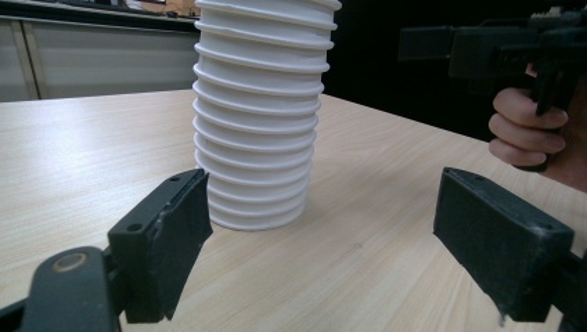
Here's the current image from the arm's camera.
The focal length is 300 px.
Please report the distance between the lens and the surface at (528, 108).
About 195 millimeters.
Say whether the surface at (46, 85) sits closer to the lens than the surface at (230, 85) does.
Nope.
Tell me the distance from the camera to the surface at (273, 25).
About 157 millimeters.
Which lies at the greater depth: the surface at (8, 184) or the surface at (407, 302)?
The surface at (8, 184).
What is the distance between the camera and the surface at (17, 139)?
About 290 millimeters.
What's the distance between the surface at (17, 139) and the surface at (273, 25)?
About 294 millimeters.
